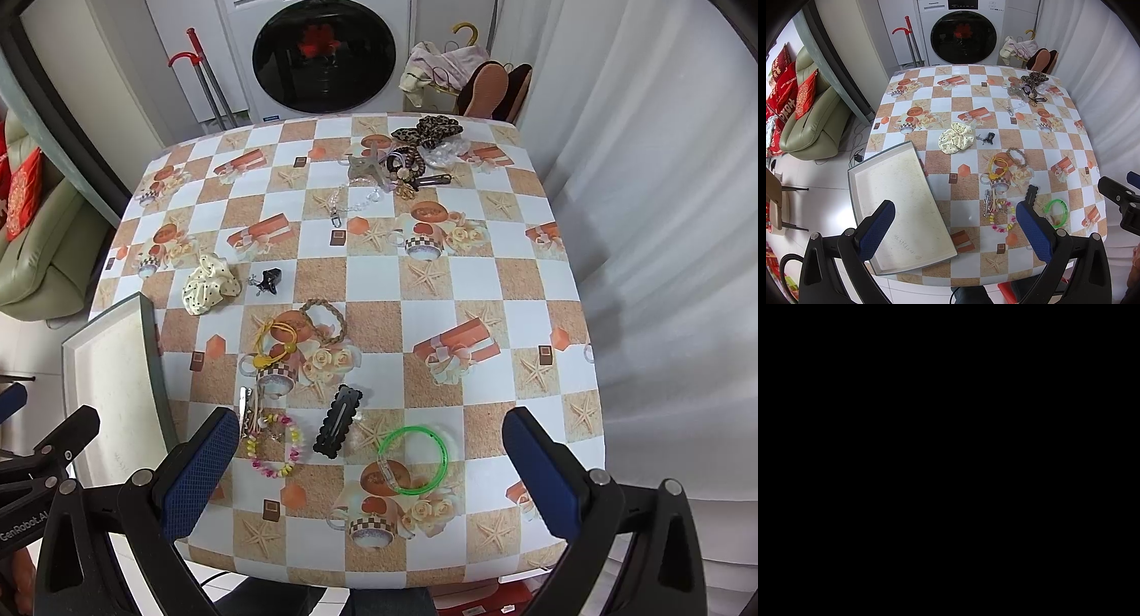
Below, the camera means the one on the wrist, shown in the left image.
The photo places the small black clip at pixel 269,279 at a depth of 0.371m.
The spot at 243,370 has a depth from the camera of 0.346m.
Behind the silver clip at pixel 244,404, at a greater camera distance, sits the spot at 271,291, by 0.053m.
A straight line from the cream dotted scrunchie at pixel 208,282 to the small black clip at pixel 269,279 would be 0.091m long.
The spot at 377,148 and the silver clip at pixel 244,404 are 0.442m apart.
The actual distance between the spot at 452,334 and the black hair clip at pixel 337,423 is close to 0.167m.
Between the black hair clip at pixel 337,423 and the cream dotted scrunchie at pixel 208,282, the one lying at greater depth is the cream dotted scrunchie.
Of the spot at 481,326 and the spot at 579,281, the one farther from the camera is the spot at 579,281.
